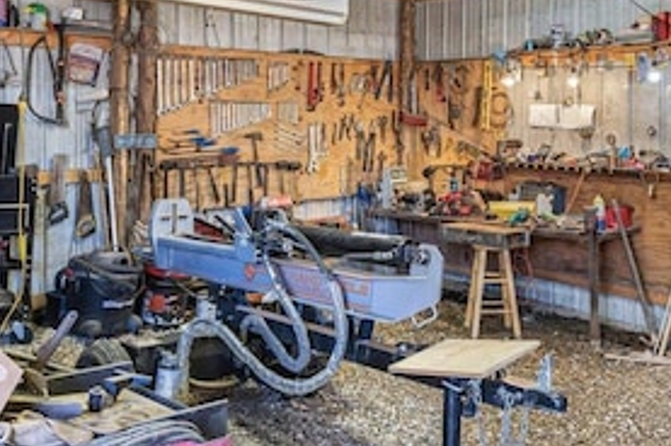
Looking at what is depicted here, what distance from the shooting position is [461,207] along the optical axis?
7012 millimetres

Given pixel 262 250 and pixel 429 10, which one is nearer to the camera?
pixel 262 250

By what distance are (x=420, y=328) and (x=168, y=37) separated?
329 centimetres

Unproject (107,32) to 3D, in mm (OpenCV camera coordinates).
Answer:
(-1892, -1603, 6623)

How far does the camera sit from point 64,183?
6532 millimetres

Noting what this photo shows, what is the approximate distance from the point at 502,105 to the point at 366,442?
4192 mm

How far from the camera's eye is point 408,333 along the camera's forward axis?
251 inches

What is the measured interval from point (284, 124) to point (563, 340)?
3.20m

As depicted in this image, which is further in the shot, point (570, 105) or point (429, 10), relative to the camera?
point (429, 10)

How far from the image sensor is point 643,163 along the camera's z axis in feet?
20.3

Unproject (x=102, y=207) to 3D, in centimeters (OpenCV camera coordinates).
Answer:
(-190, -16, 674)

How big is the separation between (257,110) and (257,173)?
0.59 meters

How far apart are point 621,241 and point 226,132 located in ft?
11.7

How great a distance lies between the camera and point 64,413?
2.36 meters

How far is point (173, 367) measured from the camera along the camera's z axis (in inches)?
106

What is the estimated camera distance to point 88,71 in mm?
6563

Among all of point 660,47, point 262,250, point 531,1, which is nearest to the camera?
point 262,250

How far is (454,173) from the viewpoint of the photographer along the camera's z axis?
26.0 ft

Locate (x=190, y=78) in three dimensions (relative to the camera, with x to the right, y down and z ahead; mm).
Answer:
(-1269, -1286, 6996)

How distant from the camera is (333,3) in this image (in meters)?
5.30

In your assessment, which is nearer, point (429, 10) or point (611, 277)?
point (611, 277)

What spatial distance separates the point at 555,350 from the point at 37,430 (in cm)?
450

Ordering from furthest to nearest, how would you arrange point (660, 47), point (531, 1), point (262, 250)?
point (531, 1) → point (660, 47) → point (262, 250)
